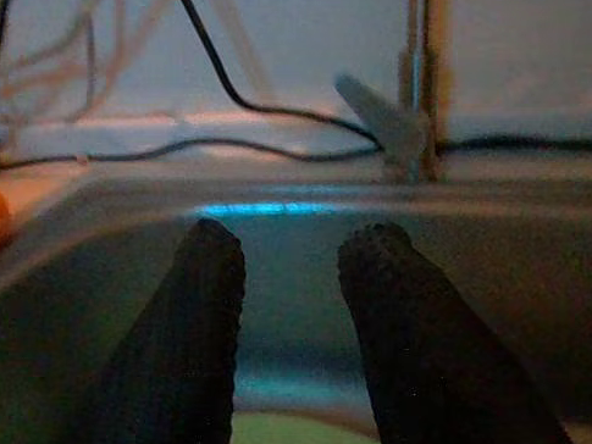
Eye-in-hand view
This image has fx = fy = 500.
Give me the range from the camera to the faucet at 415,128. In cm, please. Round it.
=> Approx. 32 cm
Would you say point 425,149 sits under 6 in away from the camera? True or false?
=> False
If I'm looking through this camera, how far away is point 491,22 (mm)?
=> Approx. 359 mm
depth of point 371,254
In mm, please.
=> Approx. 94 mm
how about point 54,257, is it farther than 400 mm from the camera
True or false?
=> False
